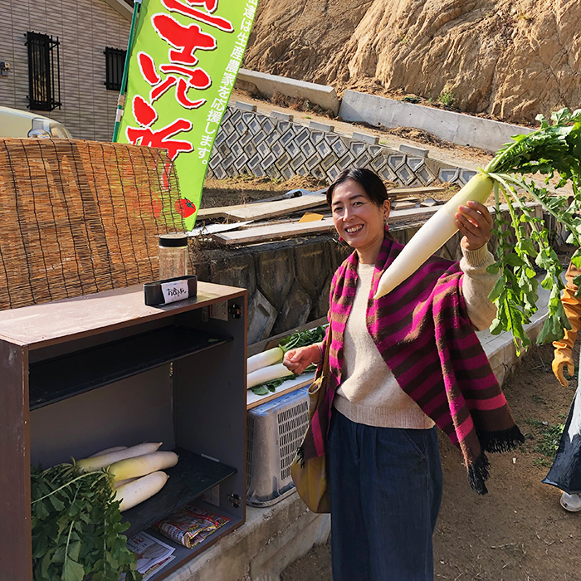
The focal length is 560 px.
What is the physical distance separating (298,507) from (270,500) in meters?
0.24

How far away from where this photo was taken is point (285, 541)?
3.06m

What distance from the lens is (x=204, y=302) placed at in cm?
238

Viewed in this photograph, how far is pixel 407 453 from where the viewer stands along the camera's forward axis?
2123mm

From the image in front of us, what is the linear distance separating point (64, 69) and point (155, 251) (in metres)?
11.1

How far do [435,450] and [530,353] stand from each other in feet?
16.7

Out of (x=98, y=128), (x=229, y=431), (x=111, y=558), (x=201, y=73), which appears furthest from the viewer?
(x=98, y=128)

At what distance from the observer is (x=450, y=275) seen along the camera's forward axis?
2.04 metres

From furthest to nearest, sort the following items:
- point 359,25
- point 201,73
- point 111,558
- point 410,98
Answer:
1. point 359,25
2. point 410,98
3. point 201,73
4. point 111,558

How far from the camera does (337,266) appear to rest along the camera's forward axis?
488 cm

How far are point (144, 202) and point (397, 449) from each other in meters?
1.72

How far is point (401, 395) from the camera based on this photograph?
2.12m

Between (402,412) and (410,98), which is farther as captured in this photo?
(410,98)

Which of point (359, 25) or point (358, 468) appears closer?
point (358, 468)

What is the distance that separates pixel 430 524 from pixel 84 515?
1.34 m

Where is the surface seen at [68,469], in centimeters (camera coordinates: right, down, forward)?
(-93, 75, 234)

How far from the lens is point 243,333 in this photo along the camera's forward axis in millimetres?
2705

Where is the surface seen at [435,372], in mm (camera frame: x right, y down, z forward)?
(547, 309, 2104)

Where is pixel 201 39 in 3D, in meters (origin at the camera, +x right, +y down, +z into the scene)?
(-0.66, -1.85, 4.11)

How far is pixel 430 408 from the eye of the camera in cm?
209

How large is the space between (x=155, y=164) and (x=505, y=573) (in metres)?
3.11

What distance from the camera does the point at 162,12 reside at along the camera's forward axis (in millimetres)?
4168

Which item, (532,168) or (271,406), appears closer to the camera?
(532,168)
